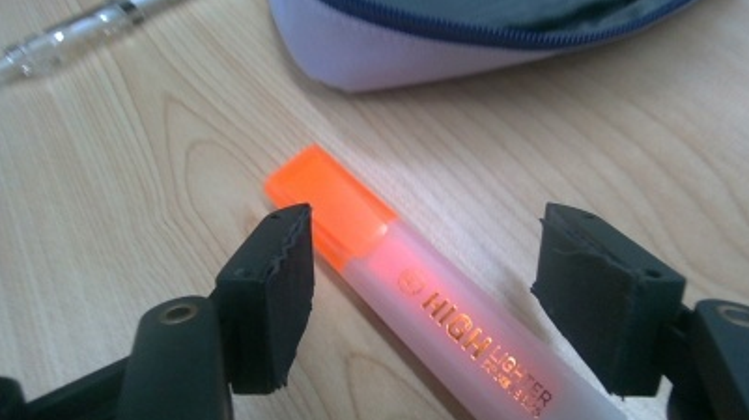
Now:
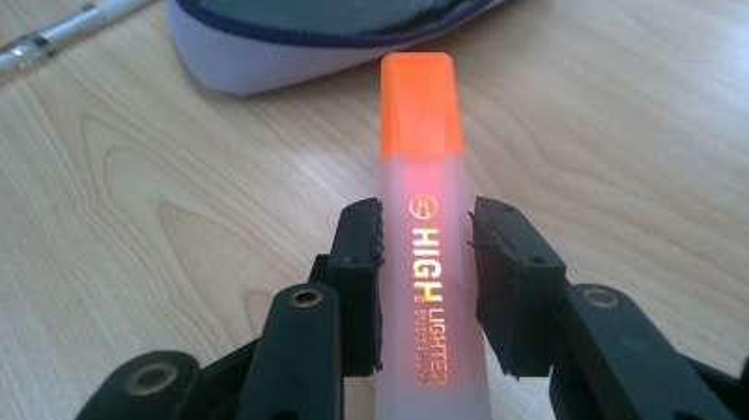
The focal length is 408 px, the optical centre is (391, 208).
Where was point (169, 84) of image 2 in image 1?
[263, 68]
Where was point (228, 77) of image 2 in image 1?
[340, 69]
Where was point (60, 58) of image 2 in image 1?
[147, 27]
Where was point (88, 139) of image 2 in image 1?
[170, 126]
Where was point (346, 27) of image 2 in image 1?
[482, 15]
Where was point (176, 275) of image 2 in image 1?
hidden
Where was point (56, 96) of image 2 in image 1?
[140, 71]
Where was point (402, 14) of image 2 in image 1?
[555, 4]
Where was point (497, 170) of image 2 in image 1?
[679, 228]
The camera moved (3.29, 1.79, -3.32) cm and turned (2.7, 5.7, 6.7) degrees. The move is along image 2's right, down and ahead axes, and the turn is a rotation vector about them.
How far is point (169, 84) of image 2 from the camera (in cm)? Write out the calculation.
In image 1: (263, 68)
Lens distortion: small
Without the rotation = (263, 68) rotated by (-2.7, -5.7, -6.7) degrees = (204, 103)
Shift in x = 204 - 169 = 35 px
Pixels from centre = 204 - 391 = -187 px
Depth = (focal length * move right - pixels from centre * move ahead) / shift = (408 * 3.29 - (-187) * (-3.32)) / 35 = (1342.32 - 620.84) / 35 = 721.48 / 35 = 20.6 cm
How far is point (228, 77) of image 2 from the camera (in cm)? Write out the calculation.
In image 1: (340, 69)
Lens distortion: small
Without the rotation = (340, 69) rotated by (-2.7, -5.7, -6.7) degrees = (284, 97)
Shift in x = 284 - 228 = 56 px
Pixels from centre = 284 - 391 = -107 px
Depth = (focal length * move right - pixels from centre * move ahead) / shift = (408 * 3.29 - (-107) * (-3.32)) / 56 = (1342.32 - 355.24) / 56 = 987.08 / 56 = 17.6 cm
